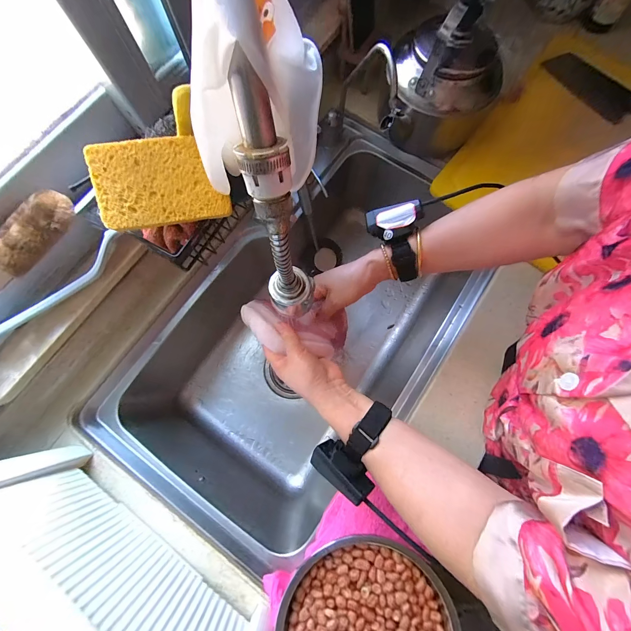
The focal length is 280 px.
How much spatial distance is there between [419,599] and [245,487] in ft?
1.088

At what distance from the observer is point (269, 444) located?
632 mm

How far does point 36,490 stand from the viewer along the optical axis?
307mm

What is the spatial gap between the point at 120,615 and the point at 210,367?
0.439m

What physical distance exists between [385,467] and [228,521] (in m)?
0.300

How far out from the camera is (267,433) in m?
0.640

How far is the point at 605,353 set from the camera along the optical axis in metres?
0.180

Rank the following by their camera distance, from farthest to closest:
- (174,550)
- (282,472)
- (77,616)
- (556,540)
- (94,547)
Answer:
1. (282,472)
2. (174,550)
3. (94,547)
4. (77,616)
5. (556,540)

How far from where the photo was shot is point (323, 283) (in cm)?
37.9

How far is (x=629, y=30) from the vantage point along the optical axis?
1.867 feet

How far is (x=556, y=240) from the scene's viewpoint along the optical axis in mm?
275

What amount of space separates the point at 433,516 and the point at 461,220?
0.962 feet

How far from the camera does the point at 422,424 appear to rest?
1.361 ft

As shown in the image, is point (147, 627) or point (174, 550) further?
point (174, 550)

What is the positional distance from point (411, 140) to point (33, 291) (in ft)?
1.978

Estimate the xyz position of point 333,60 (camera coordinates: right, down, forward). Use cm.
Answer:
(3.4, -47.6, 52.4)

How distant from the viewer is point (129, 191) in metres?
0.242

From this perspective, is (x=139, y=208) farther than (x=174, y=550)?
No

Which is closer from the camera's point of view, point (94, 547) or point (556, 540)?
point (556, 540)

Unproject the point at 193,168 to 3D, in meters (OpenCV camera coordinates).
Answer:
(-0.108, -0.131, 0.249)

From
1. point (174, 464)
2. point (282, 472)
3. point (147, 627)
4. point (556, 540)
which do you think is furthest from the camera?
point (282, 472)

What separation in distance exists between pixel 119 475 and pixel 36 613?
0.201m

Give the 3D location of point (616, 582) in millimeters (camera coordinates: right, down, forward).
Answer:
(166, 148, 155)
